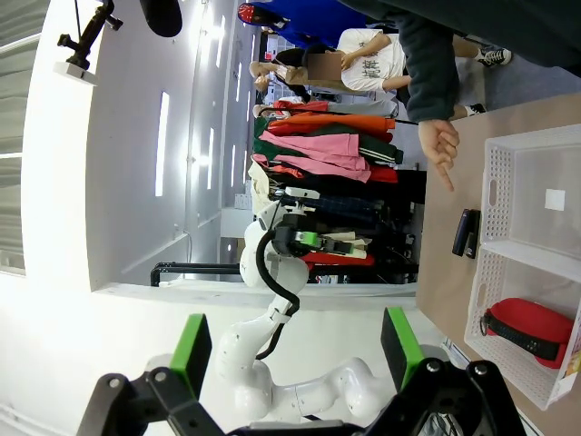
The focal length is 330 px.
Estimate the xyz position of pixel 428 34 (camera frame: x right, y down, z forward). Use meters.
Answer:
(0.251, -0.344, 0.497)

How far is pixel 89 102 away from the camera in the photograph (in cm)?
163.5

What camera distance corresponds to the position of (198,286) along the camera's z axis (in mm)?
2117

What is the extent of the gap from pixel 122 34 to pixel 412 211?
2.962 m

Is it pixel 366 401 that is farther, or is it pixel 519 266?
pixel 366 401

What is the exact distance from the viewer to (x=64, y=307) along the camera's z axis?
175.5cm

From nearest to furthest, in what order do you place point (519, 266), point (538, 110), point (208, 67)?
1. point (538, 110)
2. point (519, 266)
3. point (208, 67)

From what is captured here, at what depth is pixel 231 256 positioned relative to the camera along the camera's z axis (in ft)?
16.662

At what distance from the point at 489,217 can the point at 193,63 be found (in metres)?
3.955

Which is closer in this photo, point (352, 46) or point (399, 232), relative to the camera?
point (352, 46)

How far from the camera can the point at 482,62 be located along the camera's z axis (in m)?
1.634

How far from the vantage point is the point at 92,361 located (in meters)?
1.784

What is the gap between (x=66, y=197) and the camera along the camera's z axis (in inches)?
66.51

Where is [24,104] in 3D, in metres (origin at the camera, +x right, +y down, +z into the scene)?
(-2.179, -0.964, 1.913)

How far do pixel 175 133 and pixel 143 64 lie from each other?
3.196 feet

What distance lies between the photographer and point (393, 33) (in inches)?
74.82

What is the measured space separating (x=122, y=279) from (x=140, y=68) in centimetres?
168.0
